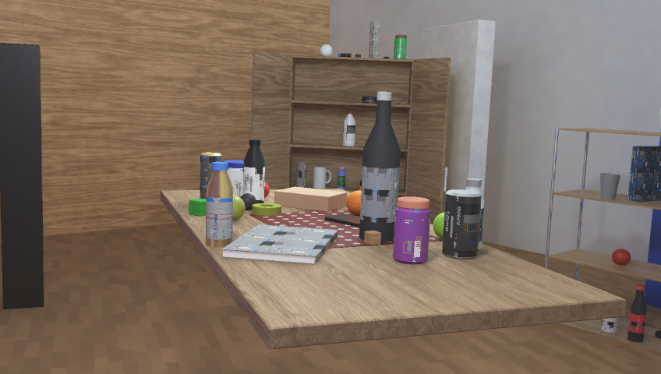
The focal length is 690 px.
- distance camera the box at <311, 199>
(Unit: meters)
- 1.7 metres
- Is the gap between the camera and the cube at <197, 207> smaller than 3.1 metres?
- yes
- Which sits in front relative to the camera, the book at <281, 244> or the surface at <538, 353>?
- the book at <281, 244>
- The surface at <198, 332> is how far from the camera? (Unit: meters)
- 2.8 metres
- I want to know how far the surface at <245, 187> is from the camera. (Unit: meters)
- 1.8 metres
- What's the distance from my viewpoint to the surface at <61, 362>? (Unit: meters)
- 2.4 metres
- How much is the distance from the surface at <538, 353> to the box at <311, 199>? (Unit: meters)
- 1.4 metres
